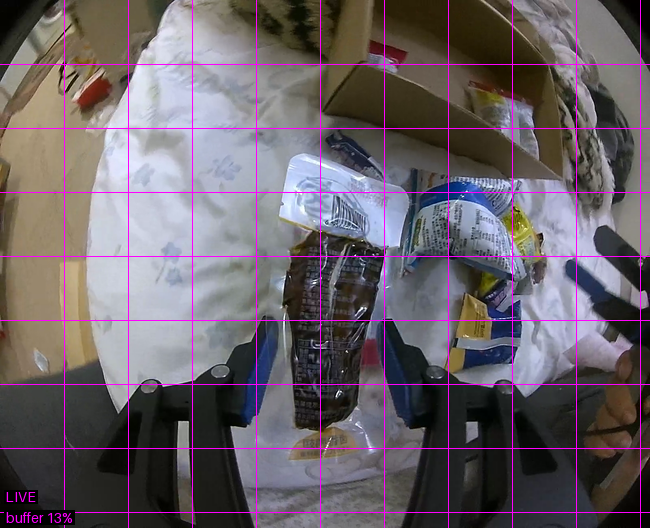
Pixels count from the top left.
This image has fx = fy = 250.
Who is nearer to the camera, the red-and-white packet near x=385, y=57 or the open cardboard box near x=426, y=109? open cardboard box
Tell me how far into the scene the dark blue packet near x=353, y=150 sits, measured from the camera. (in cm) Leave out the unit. 18.8
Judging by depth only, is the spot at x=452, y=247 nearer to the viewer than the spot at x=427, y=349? yes
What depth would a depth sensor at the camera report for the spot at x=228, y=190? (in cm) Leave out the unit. 17.0
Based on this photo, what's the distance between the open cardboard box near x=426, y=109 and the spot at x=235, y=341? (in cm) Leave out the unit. 22.0
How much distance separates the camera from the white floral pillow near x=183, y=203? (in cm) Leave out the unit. 16.1
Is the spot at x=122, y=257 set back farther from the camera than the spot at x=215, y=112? no
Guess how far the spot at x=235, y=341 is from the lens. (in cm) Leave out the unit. 16.0
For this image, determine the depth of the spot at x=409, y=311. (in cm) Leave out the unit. 19.8
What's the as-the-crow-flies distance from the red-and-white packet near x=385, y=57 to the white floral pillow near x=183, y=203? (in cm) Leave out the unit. 23.7
